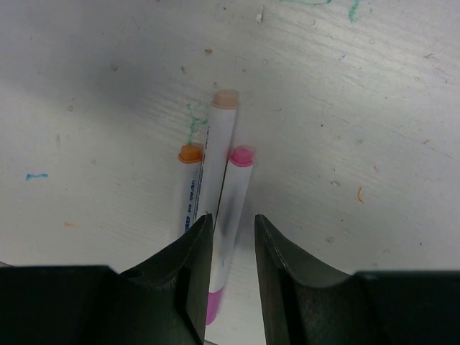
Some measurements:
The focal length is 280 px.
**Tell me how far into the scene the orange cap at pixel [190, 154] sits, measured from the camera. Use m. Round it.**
0.15 metres.

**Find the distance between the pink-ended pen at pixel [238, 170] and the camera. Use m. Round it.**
0.15 metres.

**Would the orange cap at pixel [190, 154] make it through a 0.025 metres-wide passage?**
Yep.

